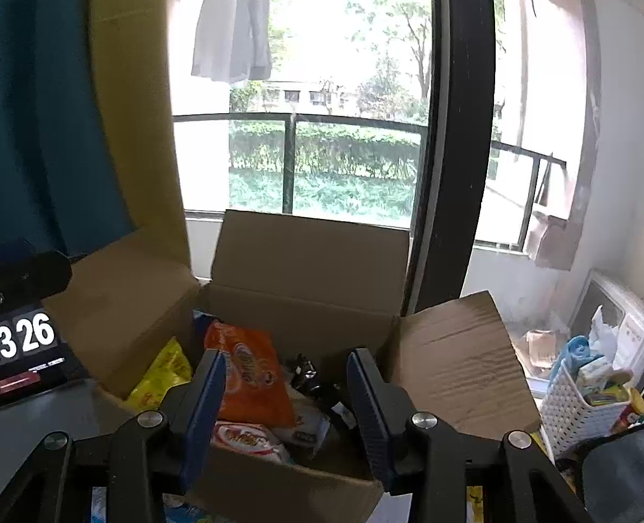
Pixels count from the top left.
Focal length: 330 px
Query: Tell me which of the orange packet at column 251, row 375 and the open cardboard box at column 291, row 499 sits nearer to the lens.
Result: open cardboard box
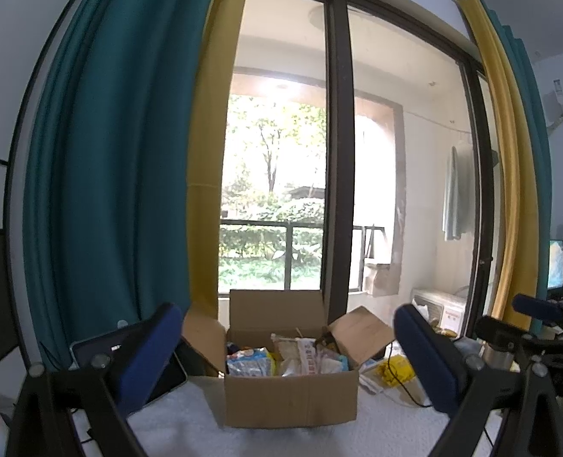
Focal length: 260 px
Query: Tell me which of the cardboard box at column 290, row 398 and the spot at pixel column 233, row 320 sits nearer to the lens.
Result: cardboard box at column 290, row 398
